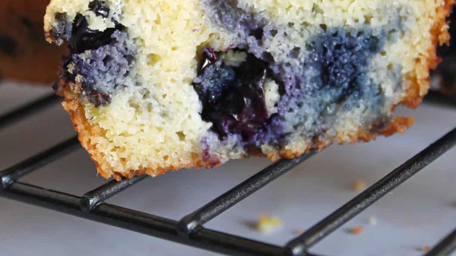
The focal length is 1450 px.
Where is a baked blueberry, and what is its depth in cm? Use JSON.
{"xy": [96, 57], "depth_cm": 24.3}
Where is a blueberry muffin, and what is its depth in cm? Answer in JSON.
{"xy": [247, 20], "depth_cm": 25.4}
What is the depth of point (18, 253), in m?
0.26
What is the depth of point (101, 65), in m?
0.24
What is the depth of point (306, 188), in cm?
28.4
